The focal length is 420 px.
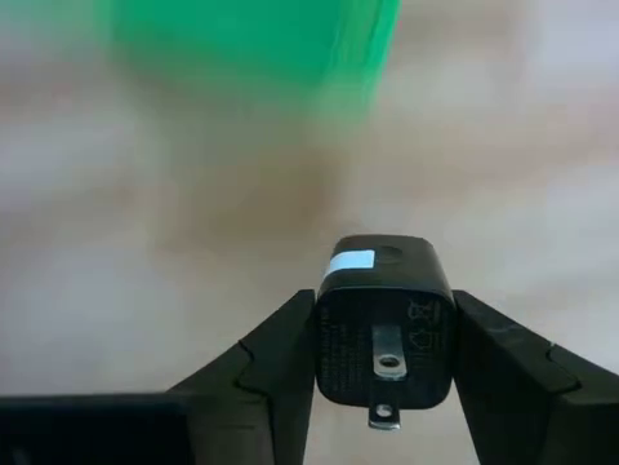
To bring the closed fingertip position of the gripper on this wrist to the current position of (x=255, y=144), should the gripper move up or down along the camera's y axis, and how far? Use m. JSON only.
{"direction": "up", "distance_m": 0.057}

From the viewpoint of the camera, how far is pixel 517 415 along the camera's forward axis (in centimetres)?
6.5

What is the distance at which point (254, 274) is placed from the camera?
0.609ft

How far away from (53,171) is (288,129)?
0.314 ft

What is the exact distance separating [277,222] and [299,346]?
0.110 meters

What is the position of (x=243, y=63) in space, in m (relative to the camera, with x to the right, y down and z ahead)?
(-0.026, -0.068, 0.170)

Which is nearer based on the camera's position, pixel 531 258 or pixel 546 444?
pixel 546 444

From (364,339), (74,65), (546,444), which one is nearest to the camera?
(546,444)

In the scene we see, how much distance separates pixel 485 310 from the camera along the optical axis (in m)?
0.089

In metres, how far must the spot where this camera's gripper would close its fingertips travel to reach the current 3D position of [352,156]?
0.090

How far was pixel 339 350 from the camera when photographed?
89 mm

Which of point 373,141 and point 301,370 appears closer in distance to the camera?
point 301,370

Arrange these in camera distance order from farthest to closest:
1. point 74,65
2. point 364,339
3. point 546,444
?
point 74,65
point 364,339
point 546,444

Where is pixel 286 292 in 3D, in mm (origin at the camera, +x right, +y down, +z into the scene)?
(-10, 27, 187)

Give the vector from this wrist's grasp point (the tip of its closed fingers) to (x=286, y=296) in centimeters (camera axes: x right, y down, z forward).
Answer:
(-2.9, 0.9, 7.9)

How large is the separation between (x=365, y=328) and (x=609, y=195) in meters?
0.172

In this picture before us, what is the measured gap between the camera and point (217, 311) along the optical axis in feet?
0.612

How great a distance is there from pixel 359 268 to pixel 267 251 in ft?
0.306

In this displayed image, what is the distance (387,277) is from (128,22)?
0.141 metres

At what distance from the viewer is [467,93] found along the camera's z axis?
0.592ft

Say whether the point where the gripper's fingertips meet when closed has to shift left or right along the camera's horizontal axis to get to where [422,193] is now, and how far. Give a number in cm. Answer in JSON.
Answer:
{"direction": "right", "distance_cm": 3.2}

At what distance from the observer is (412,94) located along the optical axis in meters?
0.179

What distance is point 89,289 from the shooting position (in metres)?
0.183

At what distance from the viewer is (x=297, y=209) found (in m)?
0.183

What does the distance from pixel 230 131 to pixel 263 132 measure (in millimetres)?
14

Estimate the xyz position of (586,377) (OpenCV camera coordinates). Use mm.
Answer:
(41, 22, 59)
